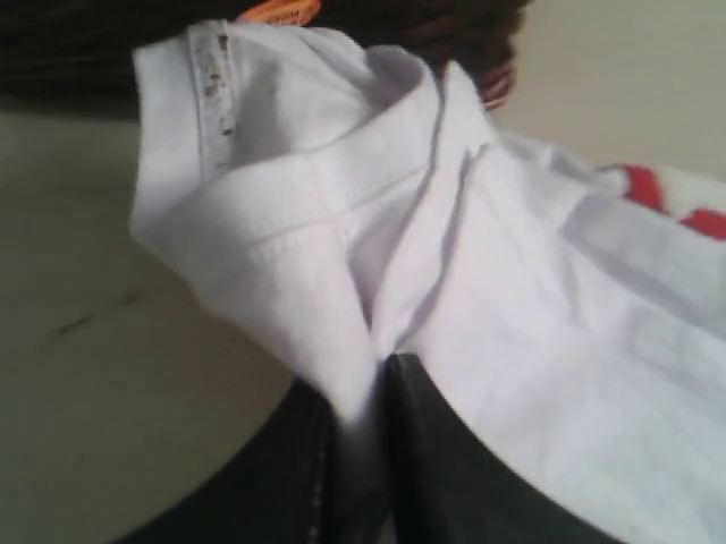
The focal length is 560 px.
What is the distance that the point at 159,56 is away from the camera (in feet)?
0.477

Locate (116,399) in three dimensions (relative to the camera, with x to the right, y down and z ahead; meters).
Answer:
(-0.095, 0.060, 0.219)

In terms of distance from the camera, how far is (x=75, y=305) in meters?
0.239

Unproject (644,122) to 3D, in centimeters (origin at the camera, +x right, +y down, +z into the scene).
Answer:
(14.0, -6.1, 27.8)

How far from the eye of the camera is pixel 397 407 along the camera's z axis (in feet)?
0.315

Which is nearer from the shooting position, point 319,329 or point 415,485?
point 415,485

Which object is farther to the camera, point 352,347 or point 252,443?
point 352,347

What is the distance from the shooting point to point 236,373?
8.79 inches

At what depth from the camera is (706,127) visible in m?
0.275

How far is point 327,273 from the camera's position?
0.110 meters

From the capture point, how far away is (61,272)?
0.810ft

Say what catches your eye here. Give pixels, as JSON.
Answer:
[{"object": "orange neck tag", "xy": [278, 13]}]

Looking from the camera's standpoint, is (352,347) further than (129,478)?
No

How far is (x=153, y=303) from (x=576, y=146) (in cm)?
20.9

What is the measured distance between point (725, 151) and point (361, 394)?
252mm

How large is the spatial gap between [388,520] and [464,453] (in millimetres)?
31

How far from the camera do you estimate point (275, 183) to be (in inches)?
4.66

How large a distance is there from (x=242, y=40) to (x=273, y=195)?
5.4 centimetres
